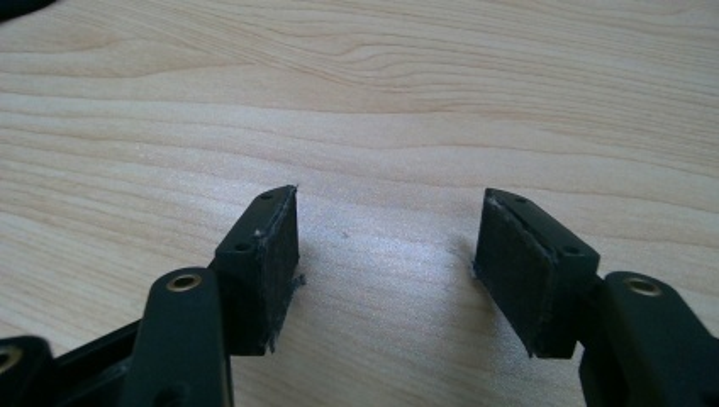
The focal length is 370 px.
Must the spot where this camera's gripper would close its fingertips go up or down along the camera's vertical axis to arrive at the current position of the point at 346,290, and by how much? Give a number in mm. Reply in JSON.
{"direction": "down", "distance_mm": 18}

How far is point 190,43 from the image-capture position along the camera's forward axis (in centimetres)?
15.4

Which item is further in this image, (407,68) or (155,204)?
(407,68)

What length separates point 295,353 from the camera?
3.68 inches

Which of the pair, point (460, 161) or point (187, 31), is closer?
point (460, 161)

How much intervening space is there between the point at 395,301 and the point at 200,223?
0.206 ft

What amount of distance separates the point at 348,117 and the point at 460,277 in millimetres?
68

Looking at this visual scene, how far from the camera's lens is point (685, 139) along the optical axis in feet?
0.423

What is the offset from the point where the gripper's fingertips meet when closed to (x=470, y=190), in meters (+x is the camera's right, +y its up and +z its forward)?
(0.027, 0.011, 0.005)

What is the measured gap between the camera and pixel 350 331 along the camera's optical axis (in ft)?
0.315

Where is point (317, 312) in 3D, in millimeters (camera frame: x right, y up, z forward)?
(-11, -29, 98)

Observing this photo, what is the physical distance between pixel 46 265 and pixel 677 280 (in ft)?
0.589

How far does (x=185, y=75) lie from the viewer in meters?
0.144

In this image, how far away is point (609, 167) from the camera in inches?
4.84

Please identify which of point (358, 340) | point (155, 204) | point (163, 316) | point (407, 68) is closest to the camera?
point (163, 316)

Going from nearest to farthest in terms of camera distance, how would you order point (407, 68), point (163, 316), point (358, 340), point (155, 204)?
point (163, 316), point (358, 340), point (155, 204), point (407, 68)

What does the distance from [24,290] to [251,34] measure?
0.121 m

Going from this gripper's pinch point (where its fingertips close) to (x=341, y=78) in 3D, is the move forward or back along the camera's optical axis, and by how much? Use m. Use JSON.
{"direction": "forward", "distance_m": 0.031}

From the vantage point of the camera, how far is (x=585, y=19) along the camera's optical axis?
163 mm

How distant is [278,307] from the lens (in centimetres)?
7.5

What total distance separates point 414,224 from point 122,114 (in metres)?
0.112

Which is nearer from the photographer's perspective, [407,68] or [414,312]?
[414,312]

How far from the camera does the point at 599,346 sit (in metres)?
0.064

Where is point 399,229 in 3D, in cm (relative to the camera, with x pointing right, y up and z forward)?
(1.2, -0.8, 11.1)

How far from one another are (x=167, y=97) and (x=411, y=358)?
12.5 cm

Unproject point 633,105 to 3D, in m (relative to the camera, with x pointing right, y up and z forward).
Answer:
(0.103, 0.036, 0.137)

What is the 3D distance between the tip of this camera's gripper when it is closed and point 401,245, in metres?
0.008
